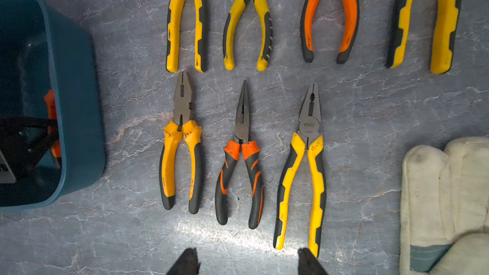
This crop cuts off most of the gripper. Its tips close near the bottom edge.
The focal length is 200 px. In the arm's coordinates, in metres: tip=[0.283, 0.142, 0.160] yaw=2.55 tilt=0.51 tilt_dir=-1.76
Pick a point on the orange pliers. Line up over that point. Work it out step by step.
Orange pliers: pixel (351, 7)
Where the gripper would land: (272, 192)
Gap right in the picture ≈ 0.080 m
Gap up in the picture ≈ 0.184 m
Picture right, in the arm's axes = (cos(yaw), sin(yaw)) = (cos(2.55), sin(2.55)) = (-0.830, 0.558)
Picture up, in the arm's axes = (-sin(yaw), cos(yaw)) = (-0.558, -0.830)
Move = gap right × picture right + gap up × picture up = 0.080 × (-0.830, 0.558) + 0.184 × (-0.558, -0.830) = (-0.169, -0.108) m
New position = tip + move = (0.283, 0.142) + (-0.169, -0.108) = (0.114, 0.034) m
Distance to move = √((-0.169)² + (-0.108)²) = 0.201 m
Already lined up (within 0.02 m)? 0.201 ≥ 0.02, so no
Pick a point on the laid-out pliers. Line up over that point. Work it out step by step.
Laid-out pliers: pixel (307, 137)
Where the gripper would land: (272, 192)
Gap right in the picture ≈ 0.040 m
Gap up in the picture ≈ 0.061 m
Picture right, in the arm's axes = (cos(yaw), sin(yaw)) = (cos(2.55), sin(2.55)) = (-0.830, 0.558)
Picture up, in the arm's axes = (-sin(yaw), cos(yaw)) = (-0.558, -0.830)
Move = gap right × picture right + gap up × picture up = 0.040 × (-0.830, 0.558) + 0.061 × (-0.558, -0.830) = (-0.067, -0.028) m
New position = tip + move = (0.283, 0.142) + (-0.067, -0.028) = (0.216, 0.114) m
Distance to move = √((-0.067)² + (-0.028)²) = 0.073 m
Already lined up (within 0.02 m)? 0.073 ≥ 0.02, so no
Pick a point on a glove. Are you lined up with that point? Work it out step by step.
Glove: pixel (465, 190)
Where the gripper would land: (272, 192)
Gap right in the picture ≈ 0.182 m
Gap up in the picture ≈ 0.015 m
Picture right, in the arm's axes = (cos(yaw), sin(yaw)) = (cos(2.55), sin(2.55)) = (-0.830, 0.558)
Picture up, in the arm's axes = (-sin(yaw), cos(yaw)) = (-0.558, -0.830)
Move = gap right × picture right + gap up × picture up = 0.182 × (-0.830, 0.558) + 0.015 × (-0.558, -0.830) = (-0.159, 0.089) m
New position = tip + move = (0.283, 0.142) + (-0.159, 0.089) = (0.124, 0.231) m
Distance to move = √((-0.159)² + 0.089²) = 0.182 m
Lined up (within 0.02 m)? 0.182 ≥ 0.02, so no
